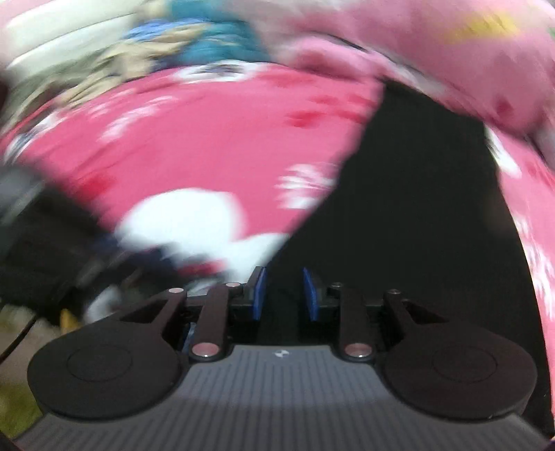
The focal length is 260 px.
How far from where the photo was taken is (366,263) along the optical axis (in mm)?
163

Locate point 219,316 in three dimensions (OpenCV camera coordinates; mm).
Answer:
(-18, 31, 70)

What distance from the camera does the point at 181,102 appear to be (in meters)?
0.41

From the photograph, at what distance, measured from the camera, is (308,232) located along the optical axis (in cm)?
18.7

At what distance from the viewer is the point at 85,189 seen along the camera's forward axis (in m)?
0.23

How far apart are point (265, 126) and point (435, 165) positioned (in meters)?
0.22

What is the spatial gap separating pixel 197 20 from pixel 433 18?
730mm

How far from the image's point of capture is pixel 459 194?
0.21 metres

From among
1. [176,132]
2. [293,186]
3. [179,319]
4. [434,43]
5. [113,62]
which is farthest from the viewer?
[113,62]

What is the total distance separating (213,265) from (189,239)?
0.104ft

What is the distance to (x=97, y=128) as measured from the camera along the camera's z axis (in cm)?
34.2

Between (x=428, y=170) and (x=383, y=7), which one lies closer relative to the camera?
(x=428, y=170)

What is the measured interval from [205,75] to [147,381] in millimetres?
645

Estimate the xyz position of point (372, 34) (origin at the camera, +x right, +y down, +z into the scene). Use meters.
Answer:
(0.205, -0.401, 0.459)

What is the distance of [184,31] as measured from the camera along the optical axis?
23.16 inches

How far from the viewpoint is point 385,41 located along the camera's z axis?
1.512ft

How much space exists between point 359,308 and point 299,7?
0.62 m

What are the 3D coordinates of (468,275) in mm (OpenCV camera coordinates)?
(135, 46, 147)

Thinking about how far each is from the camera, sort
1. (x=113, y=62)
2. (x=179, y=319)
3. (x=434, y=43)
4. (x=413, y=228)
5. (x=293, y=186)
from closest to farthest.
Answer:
(x=179, y=319), (x=413, y=228), (x=293, y=186), (x=434, y=43), (x=113, y=62)

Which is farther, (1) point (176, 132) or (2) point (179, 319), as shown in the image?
(1) point (176, 132)

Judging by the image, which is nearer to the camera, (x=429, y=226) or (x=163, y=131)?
(x=429, y=226)

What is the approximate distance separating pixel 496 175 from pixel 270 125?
31.7 centimetres

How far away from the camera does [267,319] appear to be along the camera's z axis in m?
0.13
